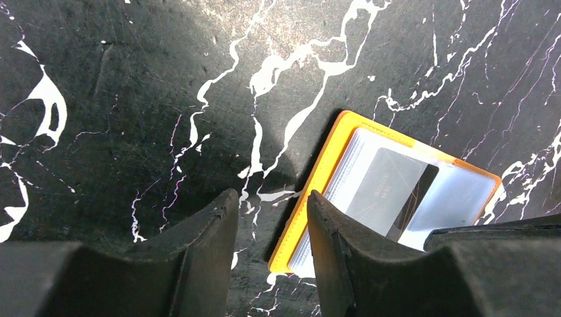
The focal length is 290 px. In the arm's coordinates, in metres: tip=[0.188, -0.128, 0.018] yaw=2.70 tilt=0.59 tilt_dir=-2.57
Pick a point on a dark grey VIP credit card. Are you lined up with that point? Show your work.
Dark grey VIP credit card: pixel (400, 176)
Spot straight below the gripper: (266, 189)
Gap right in the image: about 0.081 m
Gap up in the image: about 0.000 m
Image right, in the arm's axes = (cos(yaw), sin(yaw)) = (cos(2.70), sin(2.70)) = (-0.904, 0.427)
Image up, in the arm's axes = (-sin(yaw), cos(yaw)) = (-0.427, -0.904)
Move = gap right * image right + gap up * image up = 0.081 * (-0.904, 0.427) + 0.000 * (-0.427, -0.904) = (-0.073, 0.035) m
Target = tip + move = (0.188, -0.128) + (-0.073, 0.035) = (0.115, -0.093) m
Length of the move = sqrt((-0.073)^2 + 0.035^2) = 0.081 m
Lined up (within 0.02 m)? 0.081 >= 0.02, so no
